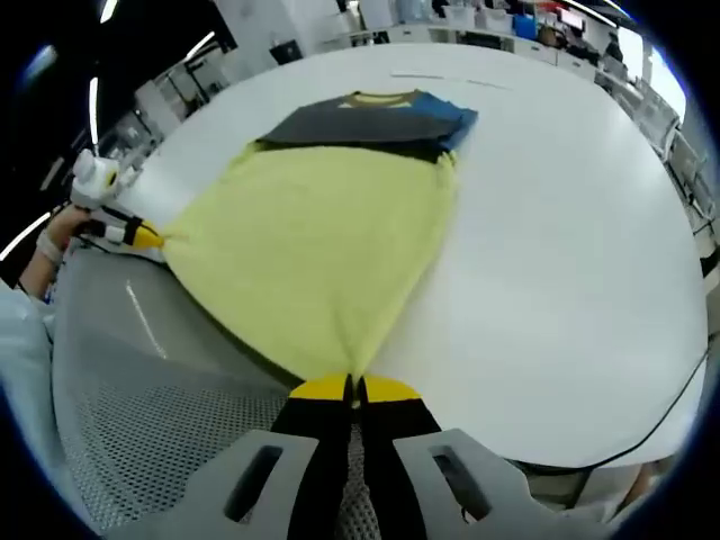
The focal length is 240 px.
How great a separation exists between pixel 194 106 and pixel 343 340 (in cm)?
676.2

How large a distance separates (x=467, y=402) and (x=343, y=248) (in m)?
0.144

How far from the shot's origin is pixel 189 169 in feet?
1.473

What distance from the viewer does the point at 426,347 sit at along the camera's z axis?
14.6 centimetres

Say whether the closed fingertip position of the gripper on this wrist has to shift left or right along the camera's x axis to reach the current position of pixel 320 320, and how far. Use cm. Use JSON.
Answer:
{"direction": "left", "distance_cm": 3.5}

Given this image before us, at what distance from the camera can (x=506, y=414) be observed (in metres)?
0.108

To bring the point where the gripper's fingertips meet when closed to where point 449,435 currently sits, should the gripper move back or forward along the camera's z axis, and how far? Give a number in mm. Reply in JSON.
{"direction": "back", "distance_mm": 71}

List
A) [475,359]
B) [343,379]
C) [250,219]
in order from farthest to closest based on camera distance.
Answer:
[250,219]
[475,359]
[343,379]

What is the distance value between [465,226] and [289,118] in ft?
1.249

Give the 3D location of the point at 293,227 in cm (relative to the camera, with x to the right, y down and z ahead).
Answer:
(-5.9, -4.0, 21.6)

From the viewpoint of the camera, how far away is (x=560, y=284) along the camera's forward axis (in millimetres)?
134

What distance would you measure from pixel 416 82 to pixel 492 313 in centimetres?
46.5

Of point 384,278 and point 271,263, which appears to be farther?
point 271,263

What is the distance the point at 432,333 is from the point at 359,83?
1.767 ft

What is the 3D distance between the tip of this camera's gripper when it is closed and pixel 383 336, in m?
0.024

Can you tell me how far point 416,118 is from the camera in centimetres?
26.9

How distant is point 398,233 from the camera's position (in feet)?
0.594

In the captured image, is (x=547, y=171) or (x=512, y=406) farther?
(x=547, y=171)

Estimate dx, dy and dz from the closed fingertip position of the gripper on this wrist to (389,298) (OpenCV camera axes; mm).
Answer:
(11, -37, 26)

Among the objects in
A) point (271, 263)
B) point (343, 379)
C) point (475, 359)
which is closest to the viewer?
point (343, 379)

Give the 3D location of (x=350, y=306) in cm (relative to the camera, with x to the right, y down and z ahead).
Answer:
(-0.4, 2.4, 15.7)

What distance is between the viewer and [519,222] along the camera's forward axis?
0.169m

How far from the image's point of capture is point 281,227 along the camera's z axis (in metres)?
0.221

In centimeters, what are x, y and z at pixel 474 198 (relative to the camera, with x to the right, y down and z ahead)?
(10.8, -6.6, 19.2)

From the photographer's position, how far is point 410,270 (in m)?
0.163

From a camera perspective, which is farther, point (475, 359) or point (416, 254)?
point (416, 254)

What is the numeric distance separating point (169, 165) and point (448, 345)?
0.922 m
